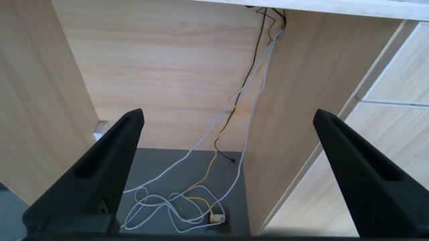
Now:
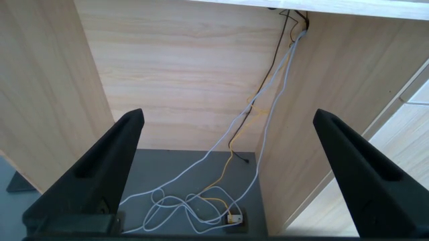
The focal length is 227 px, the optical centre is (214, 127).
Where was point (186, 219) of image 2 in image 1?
[168, 218]
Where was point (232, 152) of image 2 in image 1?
[217, 152]
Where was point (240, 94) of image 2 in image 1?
[223, 92]
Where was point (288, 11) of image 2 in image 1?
[265, 9]
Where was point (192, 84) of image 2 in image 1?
[174, 82]
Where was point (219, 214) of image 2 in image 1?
[202, 213]
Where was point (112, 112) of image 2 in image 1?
[96, 110]
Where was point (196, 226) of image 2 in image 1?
[178, 225]
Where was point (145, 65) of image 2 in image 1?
[126, 63]
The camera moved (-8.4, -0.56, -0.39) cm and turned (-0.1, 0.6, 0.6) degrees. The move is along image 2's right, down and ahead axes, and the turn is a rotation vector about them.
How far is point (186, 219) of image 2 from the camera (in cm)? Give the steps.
Match in image 1: (168, 218)
Lens distortion: small
Without the rotation = (168, 218) rotated by (0.1, -0.6, -0.6) degrees = (167, 218)
Parallax in x = 167 - 186 = -19 px
Pixels from centre = 167 - 214 = -47 px
Depth = (focal length * move right - pixels from centre * move ahead) / parallax = (227 * (-8.4) - (-47) * (-0.39)) / (-19) = (-1906.8 - 18.33) / (-19) = -1925.13 / (-19) = 101.3 cm
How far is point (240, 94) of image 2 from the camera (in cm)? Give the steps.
Match in image 1: (223, 92)
Lens distortion: small
Without the rotation = (223, 92) rotated by (0.1, -0.6, -0.6) degrees = (220, 92)
Parallax in x = 220 - 240 = -20 px
Pixels from centre = 220 - 214 = 6 px
Depth = (focal length * move right - pixels from centre * move ahead) / parallax = (227 * (-8.4) - 6 * (-0.39)) / (-20) = (-1906.8 - (-2.34)) / (-20) = -1904.46 / (-20) = 95.2 cm
